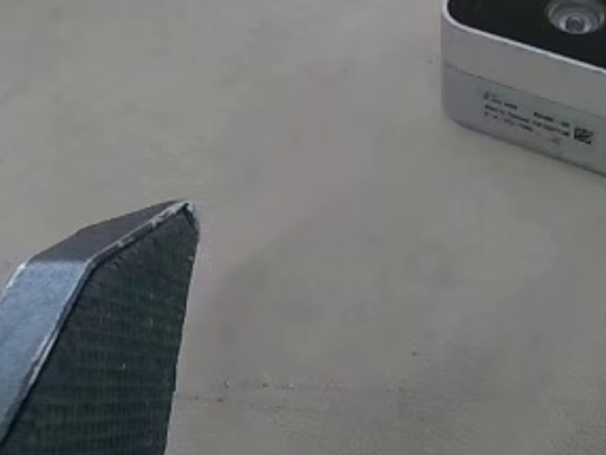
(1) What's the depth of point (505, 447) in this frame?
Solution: 10.4 cm
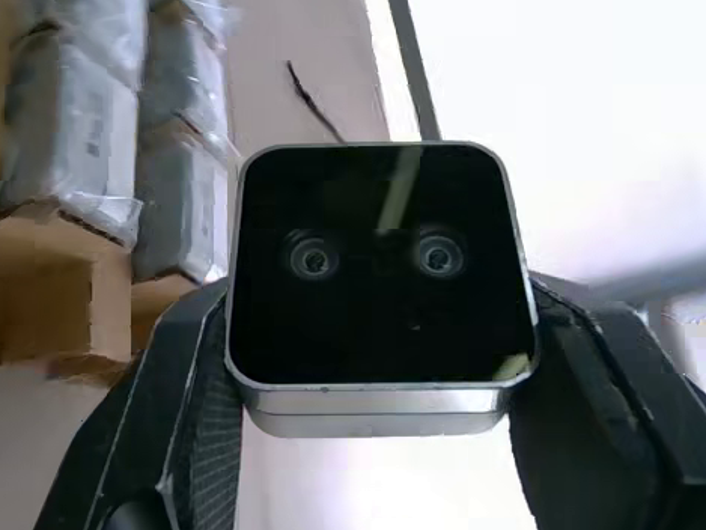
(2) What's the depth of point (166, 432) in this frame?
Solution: 6.2 cm
